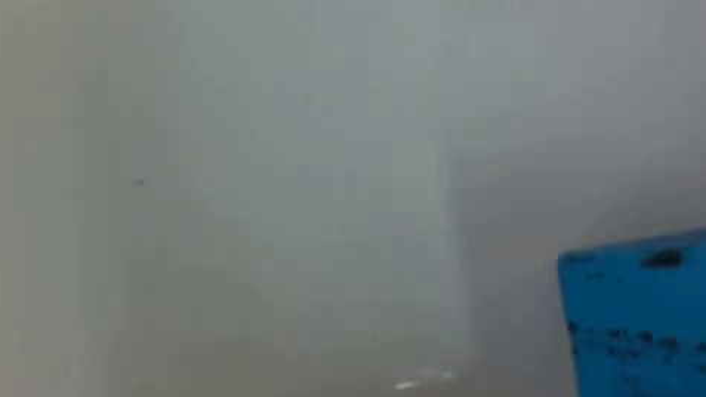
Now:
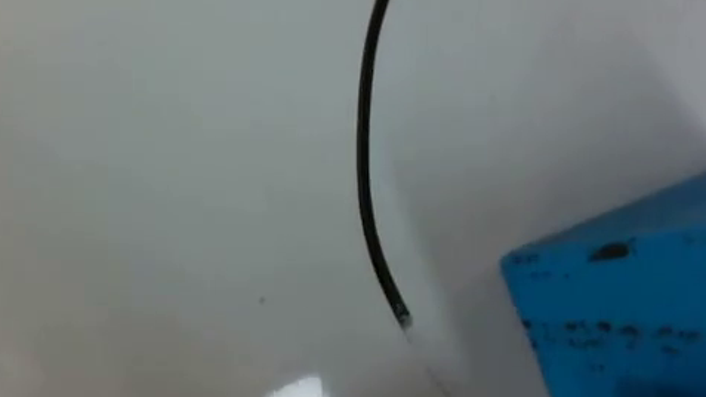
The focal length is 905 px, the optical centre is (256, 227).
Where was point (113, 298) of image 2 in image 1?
out of view
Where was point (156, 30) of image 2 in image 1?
out of view
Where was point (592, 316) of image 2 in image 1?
moved
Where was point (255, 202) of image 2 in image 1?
out of view
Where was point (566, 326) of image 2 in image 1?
moved
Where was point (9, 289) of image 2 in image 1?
out of view
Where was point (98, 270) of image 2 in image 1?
out of view
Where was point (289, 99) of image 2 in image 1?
out of view
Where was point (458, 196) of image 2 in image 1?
out of view
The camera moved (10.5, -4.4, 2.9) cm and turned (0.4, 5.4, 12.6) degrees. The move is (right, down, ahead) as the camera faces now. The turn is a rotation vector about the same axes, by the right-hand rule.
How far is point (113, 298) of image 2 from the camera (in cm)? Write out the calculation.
In image 1: out of view, so can't triangulate
Depth by eye ≈ 13.7 cm
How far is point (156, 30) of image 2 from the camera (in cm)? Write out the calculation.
In image 1: out of view, so can't triangulate
Depth by eye ≈ 14.4 cm
